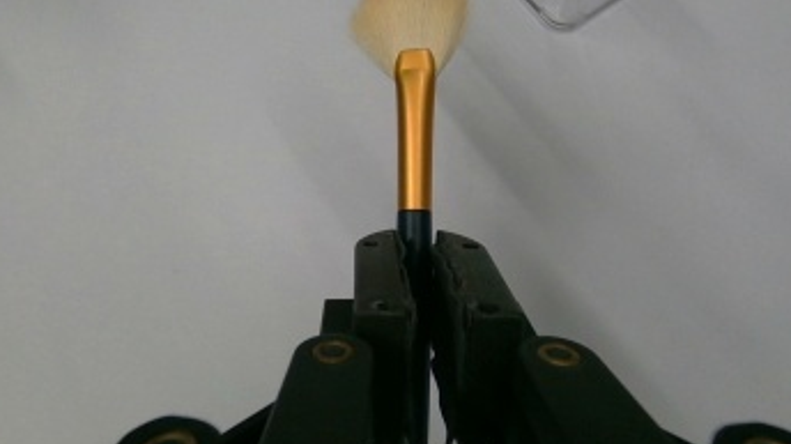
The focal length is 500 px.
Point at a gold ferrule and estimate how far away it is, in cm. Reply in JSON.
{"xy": [415, 60], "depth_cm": 8.5}
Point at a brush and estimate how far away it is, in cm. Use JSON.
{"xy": [410, 10], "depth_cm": 8.7}
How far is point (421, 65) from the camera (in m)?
0.085
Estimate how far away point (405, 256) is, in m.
0.089
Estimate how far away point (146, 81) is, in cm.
19.7
